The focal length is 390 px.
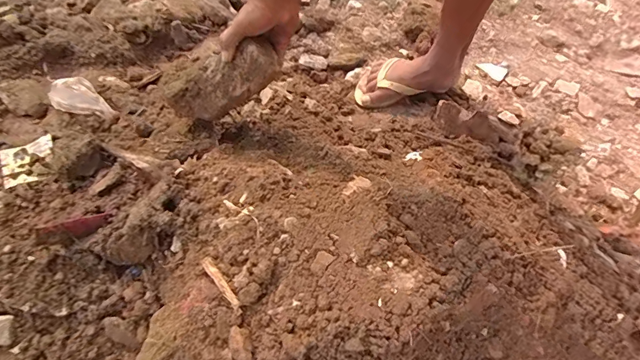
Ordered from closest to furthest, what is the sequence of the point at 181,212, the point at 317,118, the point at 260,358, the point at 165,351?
the point at 260,358 → the point at 165,351 → the point at 181,212 → the point at 317,118

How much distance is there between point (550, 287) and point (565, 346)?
0.302 ft

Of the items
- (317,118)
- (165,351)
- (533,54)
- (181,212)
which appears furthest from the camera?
(533,54)

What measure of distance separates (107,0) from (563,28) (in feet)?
4.05

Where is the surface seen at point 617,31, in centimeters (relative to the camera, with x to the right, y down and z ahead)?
(81.0, -40.4, 104.8)

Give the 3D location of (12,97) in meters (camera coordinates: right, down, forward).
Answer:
(-0.596, -0.160, 0.758)

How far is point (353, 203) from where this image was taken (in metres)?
0.48

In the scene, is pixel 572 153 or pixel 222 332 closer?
pixel 222 332

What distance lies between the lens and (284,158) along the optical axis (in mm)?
636

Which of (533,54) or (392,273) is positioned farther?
(533,54)

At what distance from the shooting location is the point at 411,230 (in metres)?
0.47

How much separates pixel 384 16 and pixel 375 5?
5.7 centimetres

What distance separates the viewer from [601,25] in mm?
1067

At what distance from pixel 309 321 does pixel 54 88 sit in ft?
2.23

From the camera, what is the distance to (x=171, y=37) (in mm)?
943

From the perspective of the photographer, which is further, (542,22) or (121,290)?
(542,22)

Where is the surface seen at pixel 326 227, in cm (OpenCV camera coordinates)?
(0.8, 5.8, 46.3)

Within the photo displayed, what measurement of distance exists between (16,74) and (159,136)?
13.78 inches

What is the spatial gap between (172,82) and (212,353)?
0.56 metres

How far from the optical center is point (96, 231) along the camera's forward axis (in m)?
0.56

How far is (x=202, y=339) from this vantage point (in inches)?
17.33

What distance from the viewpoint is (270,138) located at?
27.49 inches

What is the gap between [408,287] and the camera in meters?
0.44
